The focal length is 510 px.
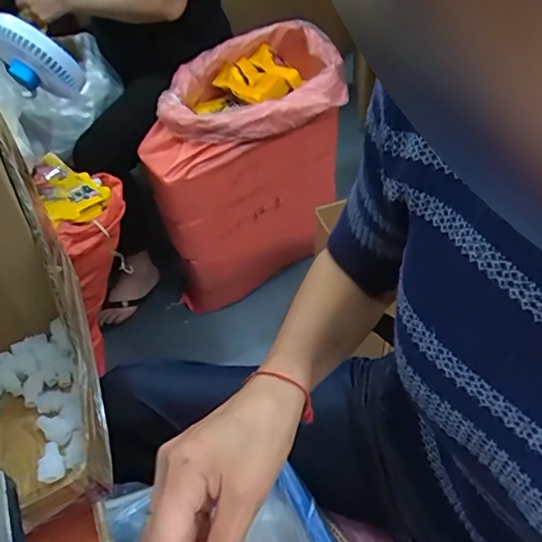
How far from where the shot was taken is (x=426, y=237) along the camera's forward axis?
0.967 feet

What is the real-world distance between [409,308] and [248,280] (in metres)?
1.046

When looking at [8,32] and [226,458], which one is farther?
[8,32]

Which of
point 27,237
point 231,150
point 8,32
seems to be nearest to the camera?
point 27,237

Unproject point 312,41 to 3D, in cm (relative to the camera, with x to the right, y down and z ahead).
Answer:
(9.2, -51.0, 113.4)

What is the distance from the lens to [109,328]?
1312 mm

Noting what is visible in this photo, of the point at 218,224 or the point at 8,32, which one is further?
the point at 218,224

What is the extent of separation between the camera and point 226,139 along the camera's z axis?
3.409ft

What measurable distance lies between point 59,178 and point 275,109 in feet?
1.530

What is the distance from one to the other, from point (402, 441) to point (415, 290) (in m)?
0.249

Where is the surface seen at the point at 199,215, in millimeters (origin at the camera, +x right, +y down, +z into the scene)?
(-159, -123, 1134)

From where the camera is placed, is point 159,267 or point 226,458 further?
point 159,267

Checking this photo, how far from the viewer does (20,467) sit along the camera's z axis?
0.431 meters

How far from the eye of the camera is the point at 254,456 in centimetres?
29.3

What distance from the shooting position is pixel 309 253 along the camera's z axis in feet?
4.667

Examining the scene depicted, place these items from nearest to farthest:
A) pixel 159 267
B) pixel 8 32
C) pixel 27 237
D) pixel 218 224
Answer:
pixel 27 237 → pixel 8 32 → pixel 218 224 → pixel 159 267

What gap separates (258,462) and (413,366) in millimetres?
107

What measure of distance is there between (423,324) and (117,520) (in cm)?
41.5

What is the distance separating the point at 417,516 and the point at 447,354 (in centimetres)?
26.1

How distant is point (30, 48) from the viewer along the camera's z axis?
39.79 inches

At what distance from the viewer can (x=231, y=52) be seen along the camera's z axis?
116.8 cm

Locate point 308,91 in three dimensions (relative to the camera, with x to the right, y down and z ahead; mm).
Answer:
(78, -376, 1066)

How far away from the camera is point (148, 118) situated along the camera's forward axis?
144.6 cm
